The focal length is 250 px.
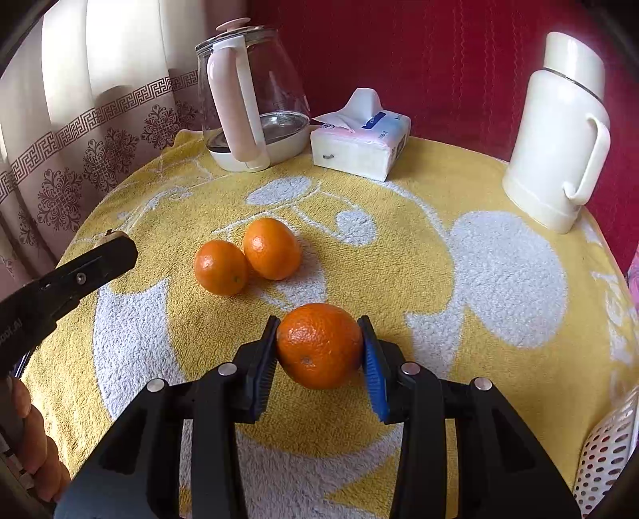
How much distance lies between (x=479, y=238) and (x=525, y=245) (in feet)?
0.19

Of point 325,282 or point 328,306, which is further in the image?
point 325,282

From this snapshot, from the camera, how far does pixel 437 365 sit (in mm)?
124

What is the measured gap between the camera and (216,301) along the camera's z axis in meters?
0.17

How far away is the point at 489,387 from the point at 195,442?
0.09 m

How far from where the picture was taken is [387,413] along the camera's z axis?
0.207 feet

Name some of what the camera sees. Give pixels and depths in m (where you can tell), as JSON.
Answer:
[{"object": "white thermos jug", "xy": [559, 132]}, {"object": "tissue pack", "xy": [360, 140], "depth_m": 0.233}, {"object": "white perforated basket", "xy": [607, 447]}, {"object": "glass kettle", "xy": [256, 100]}]

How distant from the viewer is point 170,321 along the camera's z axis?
0.15 meters

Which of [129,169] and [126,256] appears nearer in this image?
[126,256]

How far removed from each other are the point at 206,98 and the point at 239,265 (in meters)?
0.26

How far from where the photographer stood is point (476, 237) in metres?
0.19

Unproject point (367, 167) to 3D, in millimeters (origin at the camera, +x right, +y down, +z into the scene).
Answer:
(55, -103, 249)

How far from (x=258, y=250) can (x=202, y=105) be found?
26.6 centimetres

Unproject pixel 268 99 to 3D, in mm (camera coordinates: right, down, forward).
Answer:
(-60, -206, 258)

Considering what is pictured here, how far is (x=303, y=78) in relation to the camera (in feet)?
2.24

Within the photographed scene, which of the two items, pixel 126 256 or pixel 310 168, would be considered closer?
pixel 126 256

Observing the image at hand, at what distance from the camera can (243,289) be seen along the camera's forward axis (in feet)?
0.56

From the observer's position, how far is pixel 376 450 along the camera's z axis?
0.10 metres
